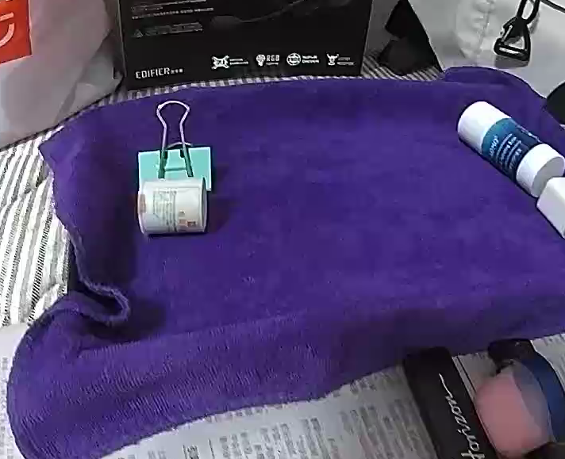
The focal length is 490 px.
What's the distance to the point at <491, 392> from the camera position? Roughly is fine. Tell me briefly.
The distance from the camera to the point at <491, 392> is 17 cm.
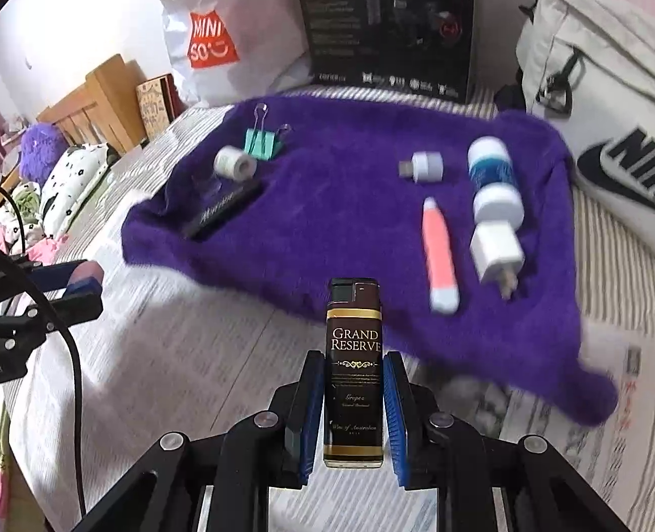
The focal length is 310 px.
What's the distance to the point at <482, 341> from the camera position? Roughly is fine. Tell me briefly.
The distance from the camera to the point at <482, 341> is 13 cm.
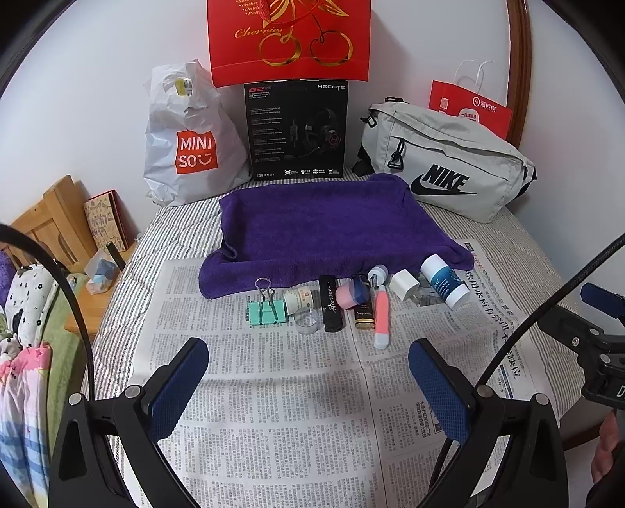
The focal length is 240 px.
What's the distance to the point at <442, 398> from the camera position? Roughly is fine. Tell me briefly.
The distance from the camera to the point at <442, 398> is 7 cm.
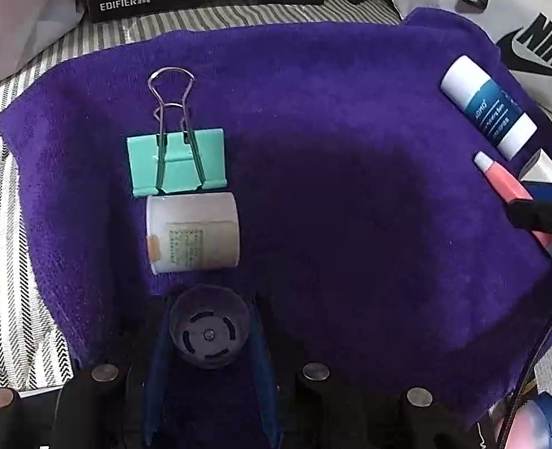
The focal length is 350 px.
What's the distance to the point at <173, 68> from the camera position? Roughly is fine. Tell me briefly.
The distance from the camera to the point at <173, 68> is 15 cm.
